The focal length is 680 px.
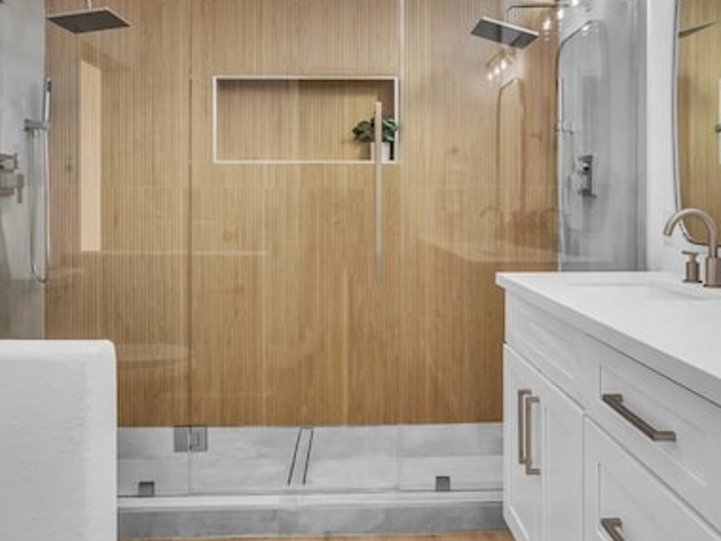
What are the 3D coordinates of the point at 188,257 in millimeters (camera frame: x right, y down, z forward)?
(-604, -49, 2415)

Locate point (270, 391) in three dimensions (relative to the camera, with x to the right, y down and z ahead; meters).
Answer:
(-0.32, 0.43, 2.48)

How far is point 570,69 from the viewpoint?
2347mm

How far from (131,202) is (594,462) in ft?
5.65

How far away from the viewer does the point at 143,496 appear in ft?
7.96

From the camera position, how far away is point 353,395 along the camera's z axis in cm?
251

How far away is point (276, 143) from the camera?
92.9 inches

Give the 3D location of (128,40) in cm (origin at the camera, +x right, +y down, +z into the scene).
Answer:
(-80, -79, 232)

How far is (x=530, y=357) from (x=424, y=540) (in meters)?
0.85

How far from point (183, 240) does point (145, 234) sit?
0.43ft

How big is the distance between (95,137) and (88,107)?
0.11 m

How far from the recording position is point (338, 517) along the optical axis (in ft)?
7.82

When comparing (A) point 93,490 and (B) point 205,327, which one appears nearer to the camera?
(A) point 93,490

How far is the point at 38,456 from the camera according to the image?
1135 mm

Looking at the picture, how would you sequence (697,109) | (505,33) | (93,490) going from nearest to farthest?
(93,490) → (697,109) → (505,33)

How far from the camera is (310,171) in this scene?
2.37 meters

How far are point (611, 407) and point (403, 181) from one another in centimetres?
133

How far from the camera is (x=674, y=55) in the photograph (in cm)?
207

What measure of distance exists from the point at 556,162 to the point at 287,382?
1.24 meters

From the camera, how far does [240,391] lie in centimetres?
248

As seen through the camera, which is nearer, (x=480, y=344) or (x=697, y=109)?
(x=697, y=109)

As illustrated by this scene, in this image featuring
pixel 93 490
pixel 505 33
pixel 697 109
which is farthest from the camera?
pixel 505 33

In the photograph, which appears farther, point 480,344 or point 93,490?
point 480,344
